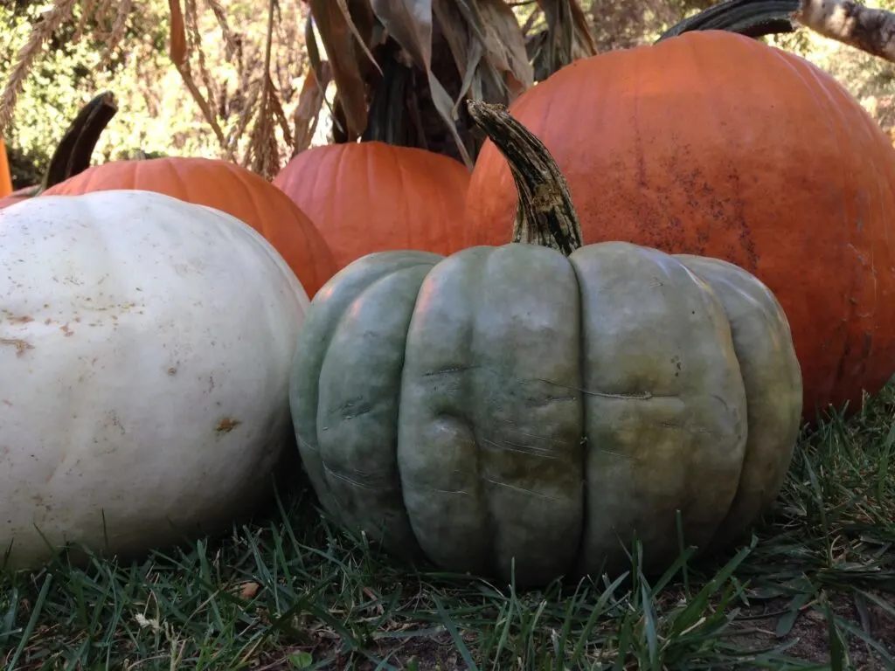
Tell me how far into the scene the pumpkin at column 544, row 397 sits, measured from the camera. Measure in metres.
0.637 metres.
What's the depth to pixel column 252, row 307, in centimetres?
74.6 centimetres.
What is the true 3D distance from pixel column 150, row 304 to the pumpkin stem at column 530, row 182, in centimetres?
24.4 centimetres.
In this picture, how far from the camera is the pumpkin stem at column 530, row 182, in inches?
28.3 inches.
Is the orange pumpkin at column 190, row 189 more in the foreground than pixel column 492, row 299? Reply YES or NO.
NO.
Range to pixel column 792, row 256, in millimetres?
805 millimetres.
